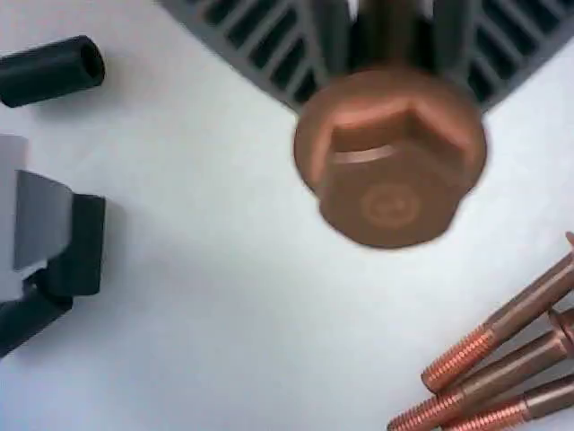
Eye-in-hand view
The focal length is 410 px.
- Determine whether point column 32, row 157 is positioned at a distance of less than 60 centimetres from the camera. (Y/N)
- Y
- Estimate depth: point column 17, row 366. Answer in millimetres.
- about 261 millimetres
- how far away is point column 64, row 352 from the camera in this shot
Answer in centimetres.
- about 26.7 centimetres
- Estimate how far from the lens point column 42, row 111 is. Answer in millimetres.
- about 261 millimetres
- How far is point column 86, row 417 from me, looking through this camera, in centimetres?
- about 26.7 centimetres
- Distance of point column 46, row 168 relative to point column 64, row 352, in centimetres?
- about 12.0 centimetres
